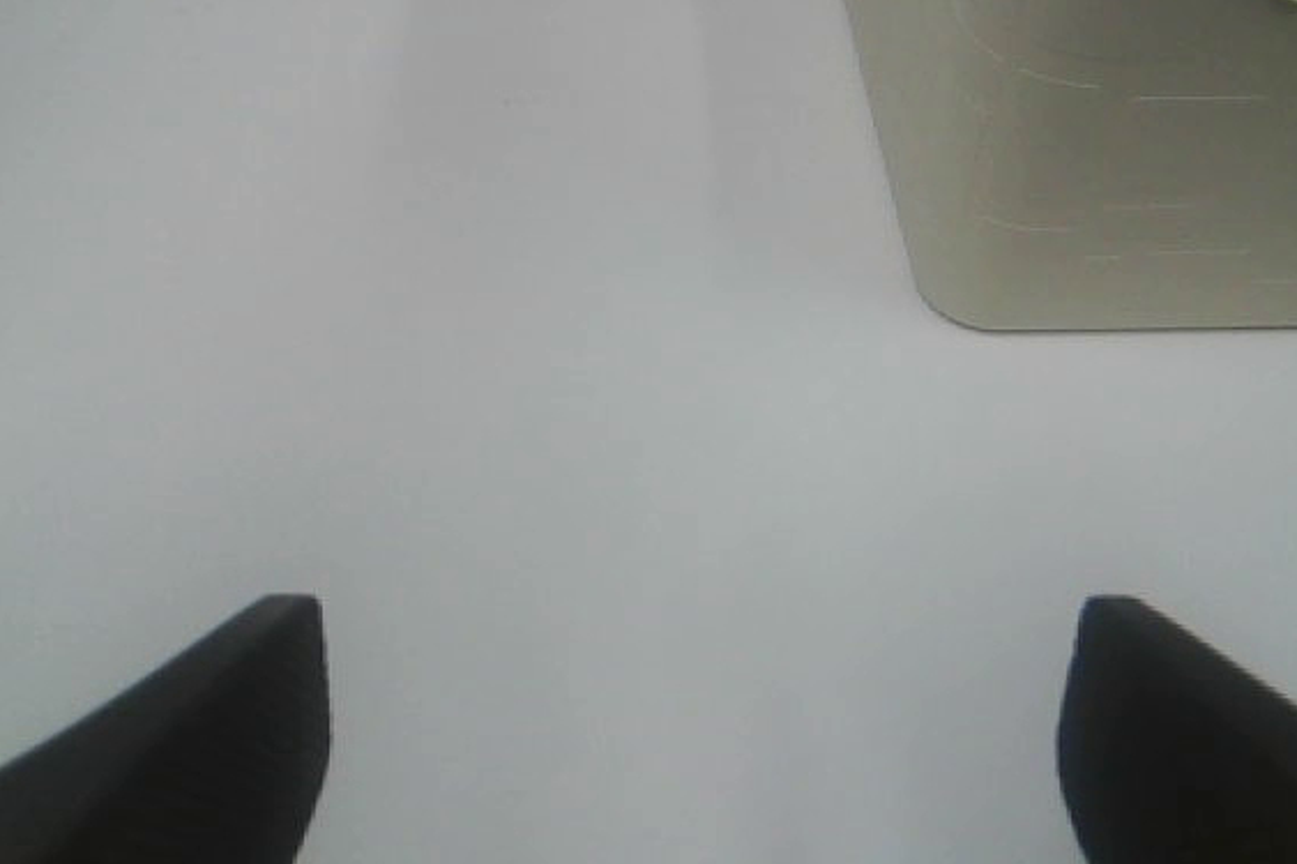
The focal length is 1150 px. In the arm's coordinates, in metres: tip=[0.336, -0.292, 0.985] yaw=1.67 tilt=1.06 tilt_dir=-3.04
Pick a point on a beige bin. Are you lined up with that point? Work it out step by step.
Beige bin: at (1136, 125)
Where the gripper would land if lowered vertically: below the picture
Error right in the picture ~ 0.157 m
Error up in the picture ~ 0.267 m
Picture right, in the arm's axes = (cos(yaw), sin(yaw)) = (cos(1.67), sin(1.67)) = (-0.099, 0.995)
Picture up, in the arm's axes = (-sin(yaw), cos(yaw)) = (-0.995, -0.099)
Move = error right * picture right + error up * picture up = 0.157 * (-0.099, 0.995) + 0.267 * (-0.995, -0.099) = (-0.281, 0.130) m
New position = tip + move = (0.336, -0.292) + (-0.281, 0.130) = (0.055, -0.162) m
Distance to move = sqrt((-0.281)**2 + 0.130**2) = 0.310 m
Lined up (within 0.02 m)? 0.310 >= 0.02, so no
